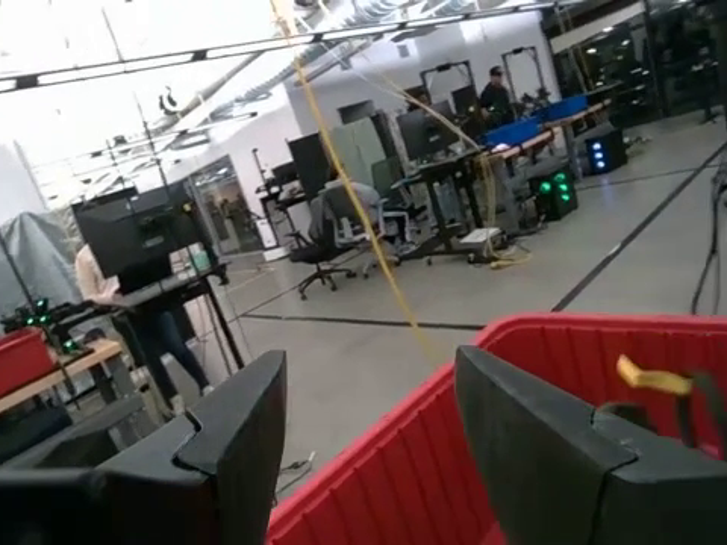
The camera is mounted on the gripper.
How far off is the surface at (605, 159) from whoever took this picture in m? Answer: 5.44 m
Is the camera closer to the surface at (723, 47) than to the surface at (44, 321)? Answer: yes
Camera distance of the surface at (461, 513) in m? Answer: 0.54 m
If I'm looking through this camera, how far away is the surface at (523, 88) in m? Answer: 5.66 m
